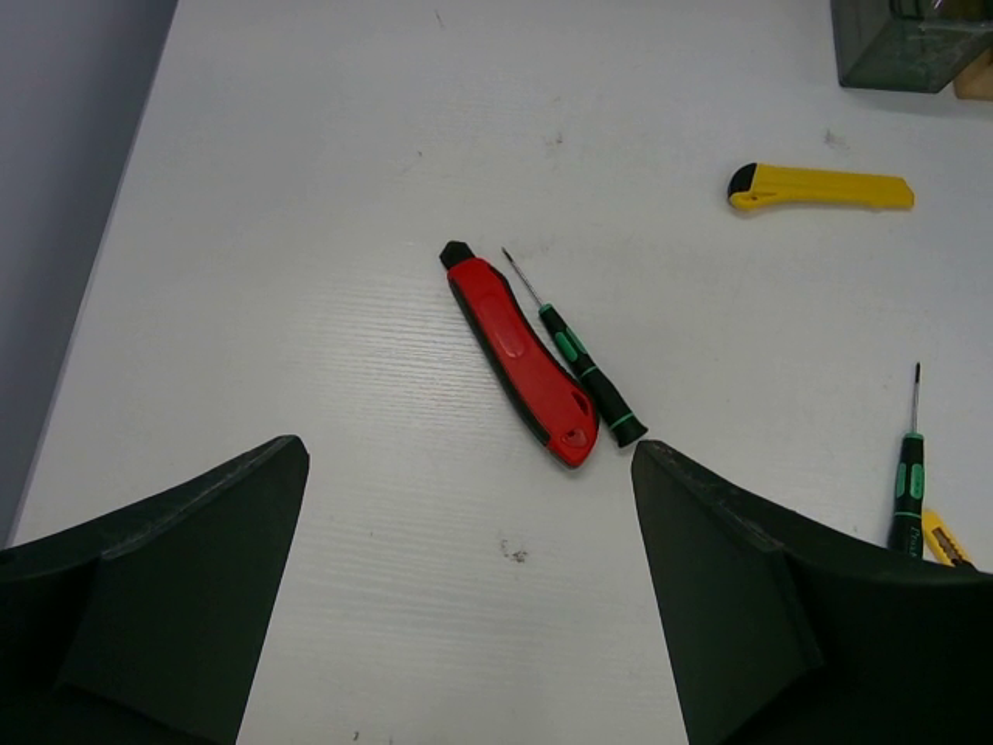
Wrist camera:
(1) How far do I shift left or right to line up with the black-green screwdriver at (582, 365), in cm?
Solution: Right by 5.8 cm
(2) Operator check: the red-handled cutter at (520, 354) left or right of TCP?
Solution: Right
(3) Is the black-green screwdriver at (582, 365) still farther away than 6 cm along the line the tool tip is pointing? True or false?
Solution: True
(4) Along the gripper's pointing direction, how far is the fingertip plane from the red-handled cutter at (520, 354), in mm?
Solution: Around 148 mm
